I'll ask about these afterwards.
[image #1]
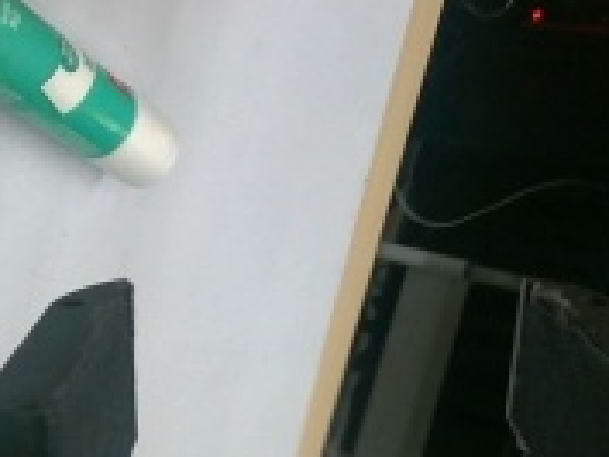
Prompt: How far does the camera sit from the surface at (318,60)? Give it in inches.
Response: Depth: 14.3 in.

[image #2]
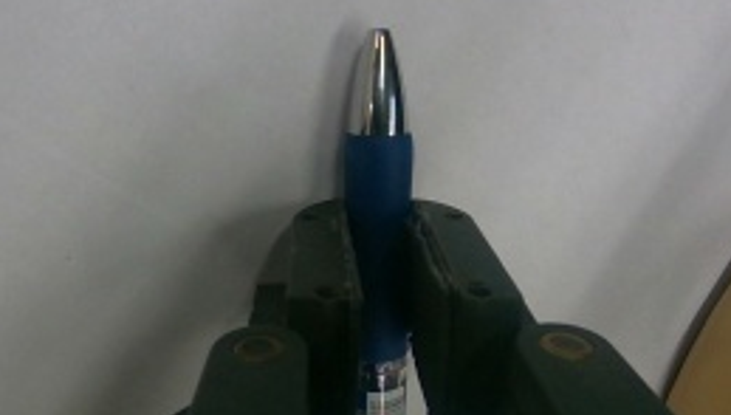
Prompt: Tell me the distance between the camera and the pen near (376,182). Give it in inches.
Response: The camera is 3.3 in from the pen near (376,182).

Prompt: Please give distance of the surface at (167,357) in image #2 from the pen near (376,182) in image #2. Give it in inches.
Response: Just about 1.8 in.

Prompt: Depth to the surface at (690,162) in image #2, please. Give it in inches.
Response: 5.3 in or so.

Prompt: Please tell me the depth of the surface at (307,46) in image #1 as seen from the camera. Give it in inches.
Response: I'd say 13.9 in.

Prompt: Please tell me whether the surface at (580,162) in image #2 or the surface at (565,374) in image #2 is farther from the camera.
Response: The surface at (580,162) in image #2, it's more distant.

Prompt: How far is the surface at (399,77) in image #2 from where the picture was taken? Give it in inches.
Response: 3.4 in, roughly.

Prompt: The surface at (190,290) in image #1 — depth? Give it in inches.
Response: Roughly 12.1 in from the viewpoint.

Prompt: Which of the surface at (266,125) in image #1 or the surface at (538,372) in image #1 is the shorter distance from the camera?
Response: The surface at (538,372) in image #1 is closest.

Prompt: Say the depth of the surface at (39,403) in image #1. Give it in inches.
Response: Estimated at 2.7 in.

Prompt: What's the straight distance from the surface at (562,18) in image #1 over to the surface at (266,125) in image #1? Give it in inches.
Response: Roughly 74.2 in in a straight line.

